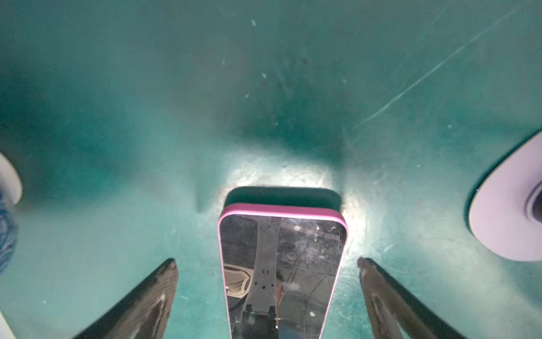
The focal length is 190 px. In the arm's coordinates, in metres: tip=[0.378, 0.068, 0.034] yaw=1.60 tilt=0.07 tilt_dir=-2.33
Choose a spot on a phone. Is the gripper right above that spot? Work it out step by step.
Phone: pixel (281, 244)
Going straight down, the gripper lands at: (269, 245)
Gap right in the image ≈ 0.006 m
Gap up in the image ≈ 0.002 m
Image right, in the arm's axes = (cos(yaw), sin(yaw)) = (cos(1.60), sin(1.60)) = (-0.029, 1.000)
Image up, in the arm's axes = (-sin(yaw), cos(yaw)) = (-1.000, -0.029)
Move = gap right × image right + gap up × image up = 0.006 × (-0.029, 1.000) + 0.002 × (-1.000, -0.029) = (-0.002, 0.006) m
New position = tip + move = (0.378, 0.068) + (-0.002, 0.006) = (0.376, 0.074) m
Distance to move = √((-0.002)² + 0.006²) = 0.006 m
Lined up (within 0.02 m)? 0.006 < 0.02, so yes
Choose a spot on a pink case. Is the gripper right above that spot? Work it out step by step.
Pink case: pixel (236, 208)
Going straight down, the gripper lands at: (269, 245)
Gap right in the image ≈ -0.018 m
Gap up in the image ≈ 0.024 m
Image right, in the arm's axes = (cos(yaw), sin(yaw)) = (cos(1.60), sin(1.60)) = (-0.029, 1.000)
Image up, in the arm's axes = (-sin(yaw), cos(yaw)) = (-1.000, -0.029)
Move = gap right × image right + gap up × image up = -0.018 × (-0.029, 1.000) + 0.024 × (-1.000, -0.029) = (-0.023, -0.019) m
New position = tip + move = (0.378, 0.068) + (-0.023, -0.019) = (0.355, 0.049) m
Distance to move = √((-0.023)² + (-0.019)²) = 0.030 m
Lined up (within 0.02 m)? 0.030 ≥ 0.02, so no
